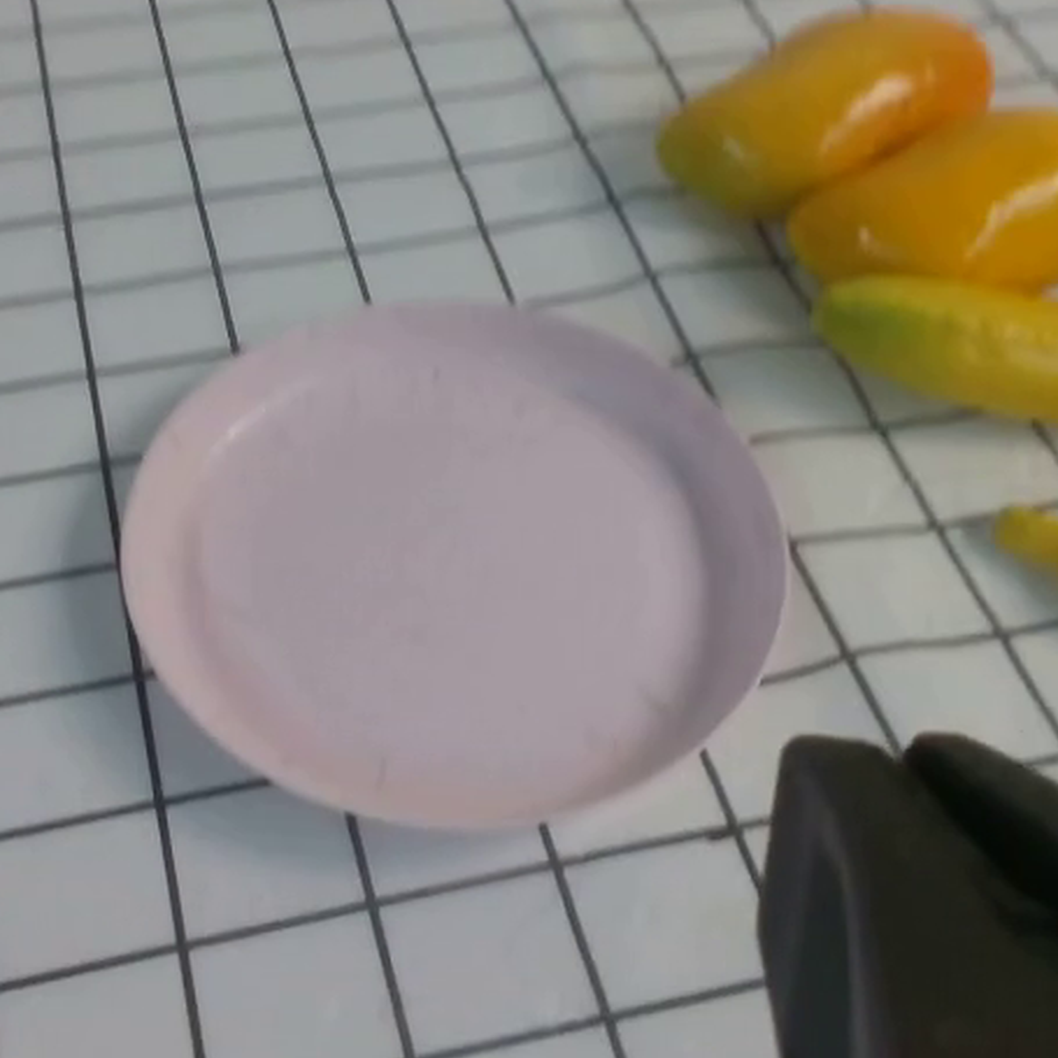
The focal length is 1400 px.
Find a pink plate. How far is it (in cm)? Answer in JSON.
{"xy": [445, 563], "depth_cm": 40.3}
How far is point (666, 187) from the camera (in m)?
0.50
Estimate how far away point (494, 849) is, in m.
0.36
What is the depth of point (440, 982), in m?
0.34
